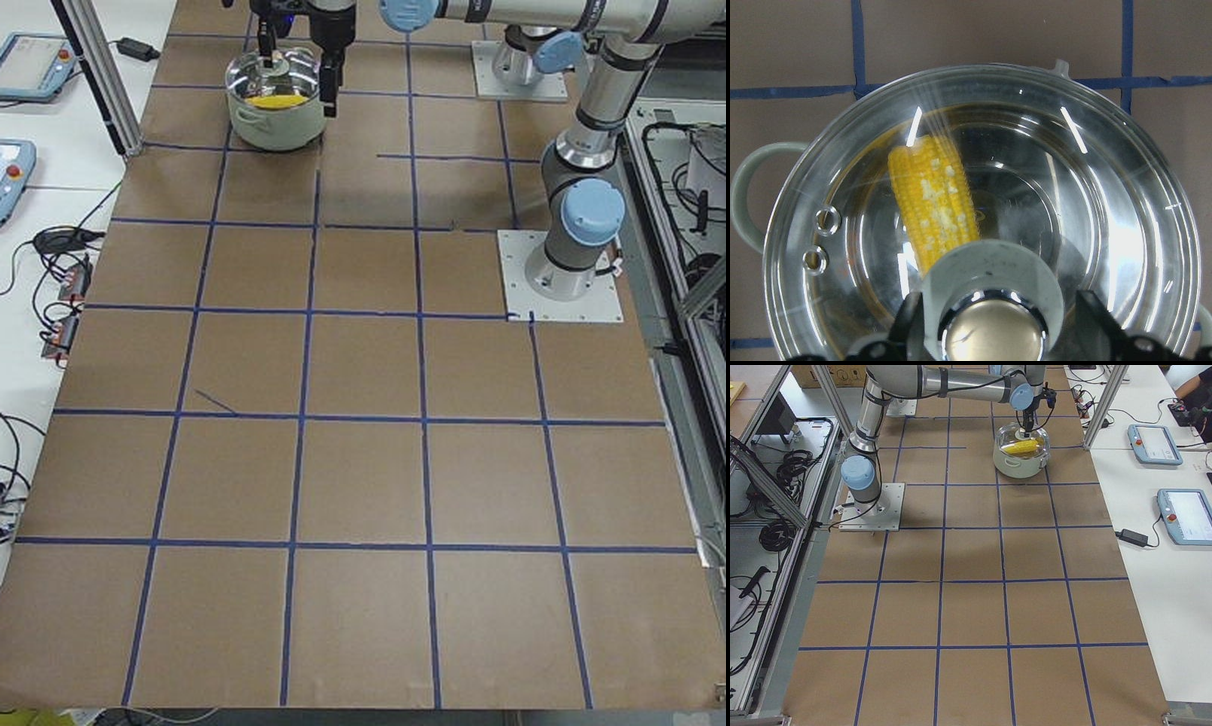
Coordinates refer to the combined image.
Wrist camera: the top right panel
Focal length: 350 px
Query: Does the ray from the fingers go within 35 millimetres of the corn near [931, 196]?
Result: No.
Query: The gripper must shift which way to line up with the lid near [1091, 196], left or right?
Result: Right.
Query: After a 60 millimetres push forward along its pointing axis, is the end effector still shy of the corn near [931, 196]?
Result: Yes.
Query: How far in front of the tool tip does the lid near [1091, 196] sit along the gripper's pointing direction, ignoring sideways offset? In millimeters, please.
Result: Approx. 78 millimetres.
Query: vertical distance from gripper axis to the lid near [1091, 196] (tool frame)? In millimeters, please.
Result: 40 millimetres up.
